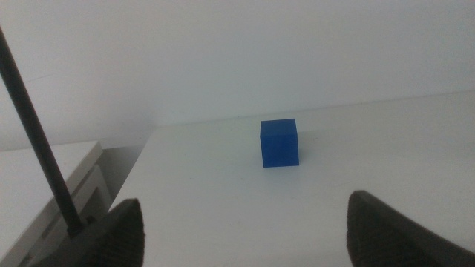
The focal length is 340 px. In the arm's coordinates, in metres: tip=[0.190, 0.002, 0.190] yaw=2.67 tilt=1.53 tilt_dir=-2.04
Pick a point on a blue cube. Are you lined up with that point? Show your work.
Blue cube: at (280, 142)
Spot straight below the gripper: below the image
Error right in the image ≈ 0.038 m
Error up in the image ≈ 0.312 m
Image right, in the arm's axes = (cos(yaw), sin(yaw)) = (cos(2.67), sin(2.67)) = (-0.891, 0.454)
Image up, in the arm's axes = (-sin(yaw), cos(yaw)) = (-0.454, -0.891)
Move = error right × image right + error up × image up = 0.038 × (-0.891, 0.454) + 0.312 × (-0.454, -0.891) = (-0.176, -0.261) m
Target = tip + move = (0.190, 0.002) + (-0.176, -0.261) = (0.014, -0.259) m
Distance to move = √((-0.176)² + (-0.261)²) = 0.315 m
Lined up (within 0.02 m)? 0.315 ≥ 0.02, so no
